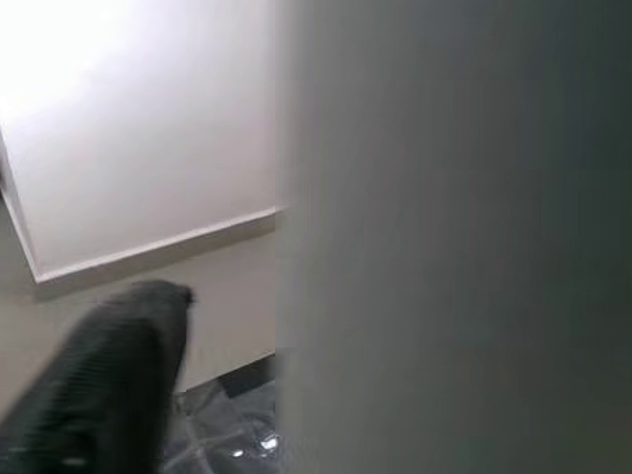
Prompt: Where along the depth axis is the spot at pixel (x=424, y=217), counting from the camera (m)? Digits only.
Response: 0.065

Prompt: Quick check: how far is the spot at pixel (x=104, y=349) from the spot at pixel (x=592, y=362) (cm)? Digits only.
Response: 5.8

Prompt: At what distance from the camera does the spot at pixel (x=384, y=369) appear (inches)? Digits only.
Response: 2.8

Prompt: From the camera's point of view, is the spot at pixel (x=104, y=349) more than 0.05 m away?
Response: Yes

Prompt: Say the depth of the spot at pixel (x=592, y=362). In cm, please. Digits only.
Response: 5.7

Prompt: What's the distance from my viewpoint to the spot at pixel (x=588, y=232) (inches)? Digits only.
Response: 2.2

